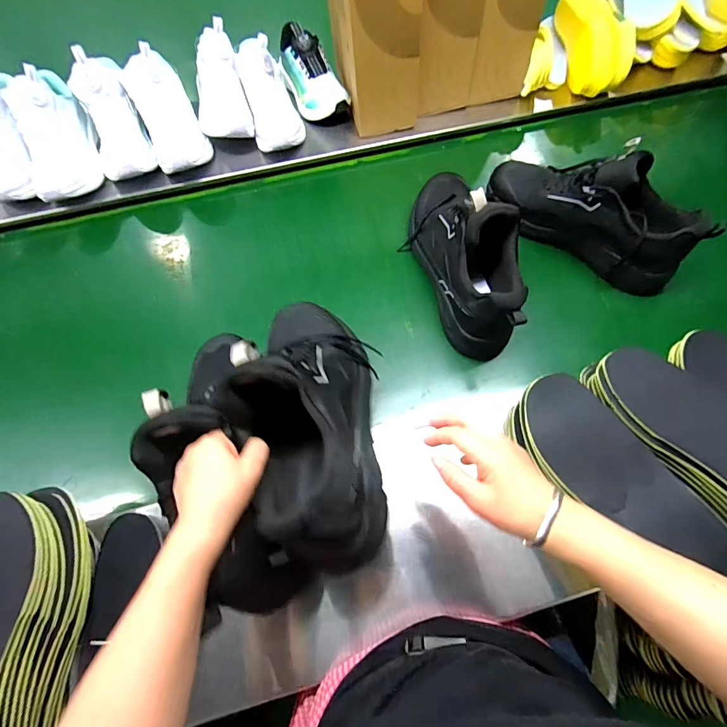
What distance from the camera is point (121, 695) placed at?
23.8 cm

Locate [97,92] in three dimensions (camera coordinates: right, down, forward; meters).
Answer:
(-0.452, -0.462, 0.662)

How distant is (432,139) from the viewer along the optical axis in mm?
810

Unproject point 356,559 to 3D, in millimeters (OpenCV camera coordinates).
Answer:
(-7, 177, 351)

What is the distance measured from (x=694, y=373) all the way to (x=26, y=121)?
43.11 inches

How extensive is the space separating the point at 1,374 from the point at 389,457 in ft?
2.040

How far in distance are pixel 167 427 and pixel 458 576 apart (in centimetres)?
52.0

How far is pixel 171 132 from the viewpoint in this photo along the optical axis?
70.4cm

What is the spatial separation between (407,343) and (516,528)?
364 mm

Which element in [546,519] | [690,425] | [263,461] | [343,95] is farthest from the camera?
[343,95]

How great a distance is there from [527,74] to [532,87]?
0.088 feet

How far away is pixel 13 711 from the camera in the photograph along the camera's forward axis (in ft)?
1.069

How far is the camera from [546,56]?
2.442 feet

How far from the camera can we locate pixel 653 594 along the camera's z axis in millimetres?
253

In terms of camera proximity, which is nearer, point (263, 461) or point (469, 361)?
point (263, 461)

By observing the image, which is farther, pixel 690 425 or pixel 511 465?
pixel 690 425

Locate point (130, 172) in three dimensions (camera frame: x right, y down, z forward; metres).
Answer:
(-0.415, -0.340, 0.692)

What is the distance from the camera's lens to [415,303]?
0.641m

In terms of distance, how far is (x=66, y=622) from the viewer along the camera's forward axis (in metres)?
0.384

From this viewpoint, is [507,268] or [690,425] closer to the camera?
[690,425]

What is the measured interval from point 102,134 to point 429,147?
24.24 inches

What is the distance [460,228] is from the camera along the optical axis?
0.543 metres

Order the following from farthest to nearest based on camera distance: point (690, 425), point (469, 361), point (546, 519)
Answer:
point (469, 361) → point (690, 425) → point (546, 519)
